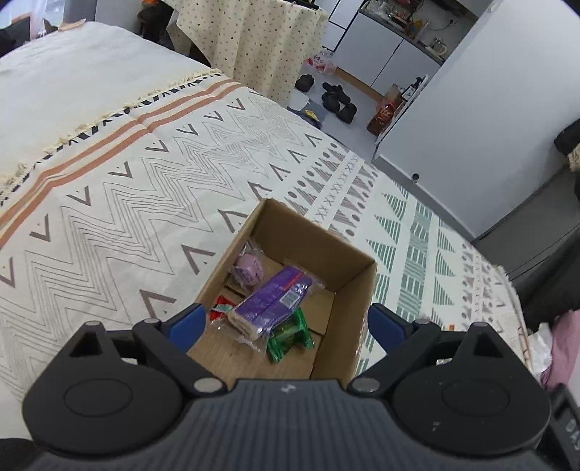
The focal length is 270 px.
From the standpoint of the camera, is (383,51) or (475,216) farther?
(383,51)

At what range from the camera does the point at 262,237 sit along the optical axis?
33.2 centimetres

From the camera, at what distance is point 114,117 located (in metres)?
0.390

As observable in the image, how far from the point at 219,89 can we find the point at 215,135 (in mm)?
186

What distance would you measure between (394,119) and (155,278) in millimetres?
1705

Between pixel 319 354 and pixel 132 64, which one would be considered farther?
pixel 132 64

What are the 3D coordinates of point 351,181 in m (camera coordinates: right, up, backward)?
(0.136, 0.128, -0.555)

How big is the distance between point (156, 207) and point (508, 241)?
68.00 inches

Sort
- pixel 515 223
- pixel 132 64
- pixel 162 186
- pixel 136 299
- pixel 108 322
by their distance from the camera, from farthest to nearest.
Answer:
pixel 515 223, pixel 132 64, pixel 162 186, pixel 136 299, pixel 108 322

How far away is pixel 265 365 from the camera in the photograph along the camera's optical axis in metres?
0.276

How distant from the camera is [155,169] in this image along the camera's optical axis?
0.374 meters

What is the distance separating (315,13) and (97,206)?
0.786 m

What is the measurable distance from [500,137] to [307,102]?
4.049 feet

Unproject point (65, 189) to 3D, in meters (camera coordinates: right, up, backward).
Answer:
(-0.319, 0.075, -0.285)

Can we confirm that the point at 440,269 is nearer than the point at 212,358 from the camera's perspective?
No

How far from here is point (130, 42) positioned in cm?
55.8

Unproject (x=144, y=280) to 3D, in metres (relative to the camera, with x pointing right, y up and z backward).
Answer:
(-0.165, -0.045, -0.277)

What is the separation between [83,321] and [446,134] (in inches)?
65.17

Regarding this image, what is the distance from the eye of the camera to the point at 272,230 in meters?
0.319

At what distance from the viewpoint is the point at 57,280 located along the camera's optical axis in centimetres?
22.9

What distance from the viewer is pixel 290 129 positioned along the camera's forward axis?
575 mm

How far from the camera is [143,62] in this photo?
0.521 meters

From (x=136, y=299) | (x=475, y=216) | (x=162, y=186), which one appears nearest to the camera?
(x=136, y=299)
